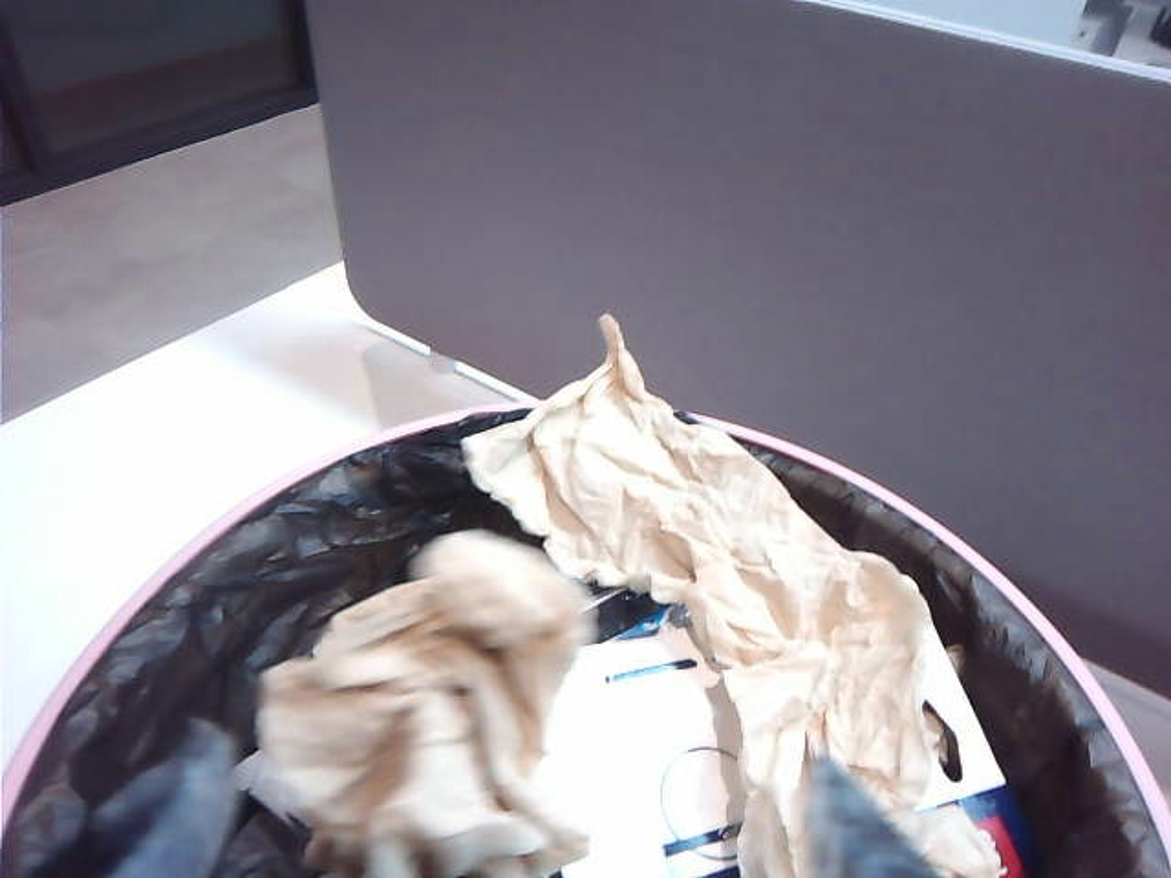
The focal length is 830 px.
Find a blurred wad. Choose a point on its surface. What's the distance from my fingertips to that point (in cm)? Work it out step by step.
Where the fingertips would meet: pixel (518, 760), depth ≈ 9.6 cm
Blurred wad: pixel (430, 706), depth ≈ 15.6 cm
Ahead = object depth − fingertip depth = 15.6 − 9.6 = 6.0 cm
Right of the fingertips ≈ -2.2 cm
Down from the fingertips ≈ 1.3 cm
Total distance = √(ahead² + right² + down²) = √(6.0² + (-2.2)² + 1.3²) = 6.5 cm
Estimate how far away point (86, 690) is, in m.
0.187
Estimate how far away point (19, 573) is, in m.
0.534
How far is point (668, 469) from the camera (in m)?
0.241
